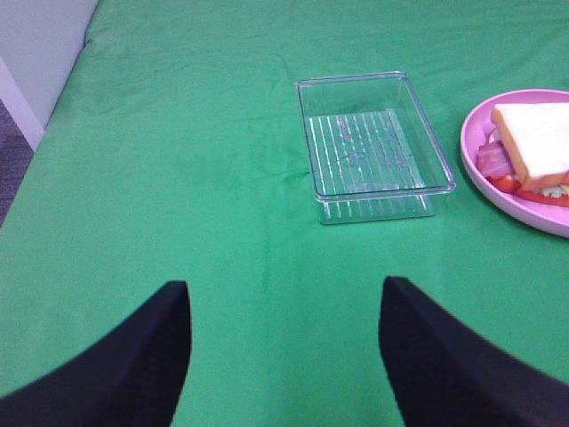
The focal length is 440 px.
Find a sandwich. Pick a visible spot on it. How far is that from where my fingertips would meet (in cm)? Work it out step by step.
Where the fingertips would meet: pixel (282, 309), depth ≈ 12.1 cm
Sandwich: pixel (534, 151), depth ≈ 42.8 cm
Ahead = object depth - fingertip depth = 42.8 - 12.1 = 30.7 cm
Right of the fingertips ≈ 24.4 cm
Down from the fingertips ≈ -7.3 cm
Straight-line distance = sqrt(ahead^2 + right^2 + down^2) = sqrt(30.7^2 + 24.4^2 + (-7.3)^2) = 39.9 cm
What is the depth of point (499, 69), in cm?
61.2
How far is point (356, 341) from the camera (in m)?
0.369
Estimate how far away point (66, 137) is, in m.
0.547
